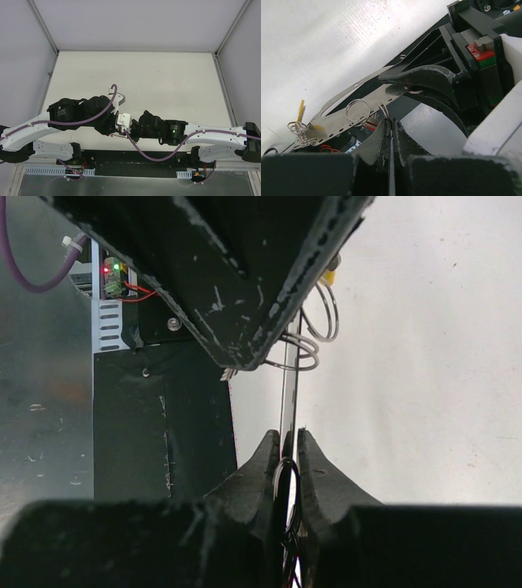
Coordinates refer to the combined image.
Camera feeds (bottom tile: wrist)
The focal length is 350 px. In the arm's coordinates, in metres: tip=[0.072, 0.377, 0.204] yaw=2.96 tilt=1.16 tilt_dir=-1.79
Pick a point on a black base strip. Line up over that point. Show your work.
Black base strip: pixel (162, 433)
Spot straight below the gripper: (274, 468)
Gap right in the picture: about -0.104 m
Gap up in the picture: about 0.032 m
Picture right, in the arm's axes = (cos(yaw), sin(yaw)) = (cos(2.96), sin(2.96)) = (-0.984, 0.181)
Picture up, in the arm's axes = (-sin(yaw), cos(yaw)) = (-0.181, -0.984)
Move = gap right * picture right + gap up * picture up = -0.104 * (-0.984, 0.181) + 0.032 * (-0.181, -0.984) = (0.097, -0.050) m
New position = tip + move = (0.072, 0.377) + (0.097, -0.050) = (0.169, 0.327) m
Distance to move = sqrt(0.097^2 + (-0.050)^2) = 0.109 m
Lined up before the move (within 0.02 m)? 0.109 >= 0.02, so no
